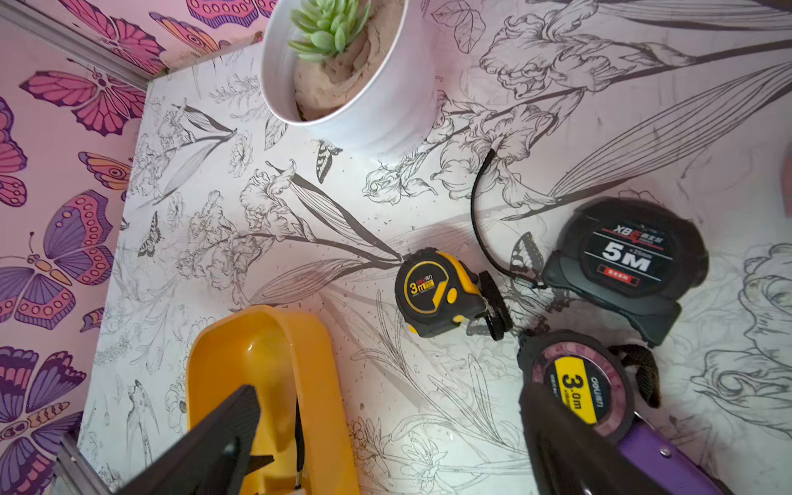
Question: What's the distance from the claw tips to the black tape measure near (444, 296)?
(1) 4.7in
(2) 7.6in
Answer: 1

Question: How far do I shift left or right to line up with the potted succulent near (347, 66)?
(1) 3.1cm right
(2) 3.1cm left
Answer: 2

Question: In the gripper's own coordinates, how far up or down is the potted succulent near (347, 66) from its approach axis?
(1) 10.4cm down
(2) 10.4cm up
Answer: 2

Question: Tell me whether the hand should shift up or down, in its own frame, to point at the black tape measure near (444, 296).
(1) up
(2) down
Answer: 2

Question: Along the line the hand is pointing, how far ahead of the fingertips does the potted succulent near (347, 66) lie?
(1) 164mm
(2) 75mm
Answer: 1

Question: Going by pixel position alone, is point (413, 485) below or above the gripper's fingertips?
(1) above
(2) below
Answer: 2

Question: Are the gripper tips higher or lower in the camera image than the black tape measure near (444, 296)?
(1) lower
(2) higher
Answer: 1

